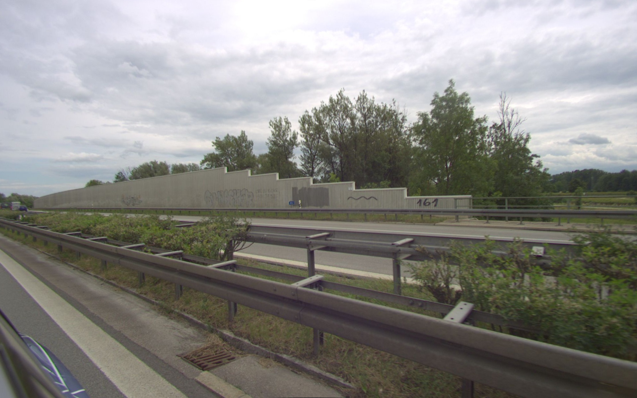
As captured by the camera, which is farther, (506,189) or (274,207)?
(506,189)

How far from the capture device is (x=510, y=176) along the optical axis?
98.8 ft

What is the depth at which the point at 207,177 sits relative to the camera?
34149 mm

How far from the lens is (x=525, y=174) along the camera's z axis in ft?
100

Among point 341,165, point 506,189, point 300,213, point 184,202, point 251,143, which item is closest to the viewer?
point 300,213

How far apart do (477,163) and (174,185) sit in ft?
105

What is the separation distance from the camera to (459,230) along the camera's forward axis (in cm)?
1335

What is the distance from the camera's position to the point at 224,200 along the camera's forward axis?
106ft

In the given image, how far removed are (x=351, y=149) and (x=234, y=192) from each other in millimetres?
25082

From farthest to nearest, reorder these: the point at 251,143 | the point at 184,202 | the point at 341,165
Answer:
the point at 251,143, the point at 341,165, the point at 184,202

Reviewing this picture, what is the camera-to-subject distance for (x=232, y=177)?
1228 inches

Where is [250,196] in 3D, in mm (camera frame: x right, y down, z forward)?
(-5611, -158, 29468)

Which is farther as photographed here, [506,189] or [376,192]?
[506,189]

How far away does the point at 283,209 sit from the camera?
77.9ft

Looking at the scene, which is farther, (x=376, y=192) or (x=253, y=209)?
(x=253, y=209)

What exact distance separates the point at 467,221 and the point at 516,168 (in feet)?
60.8

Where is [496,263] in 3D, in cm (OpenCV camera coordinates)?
(153, 54, 277)

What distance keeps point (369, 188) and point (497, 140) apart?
676 inches

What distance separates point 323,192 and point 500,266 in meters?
21.2

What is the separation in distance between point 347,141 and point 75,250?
4314cm

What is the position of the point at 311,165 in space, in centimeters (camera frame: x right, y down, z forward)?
(-32, -582, 6039)

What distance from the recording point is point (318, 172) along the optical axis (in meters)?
55.3

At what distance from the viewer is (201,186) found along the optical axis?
34906mm
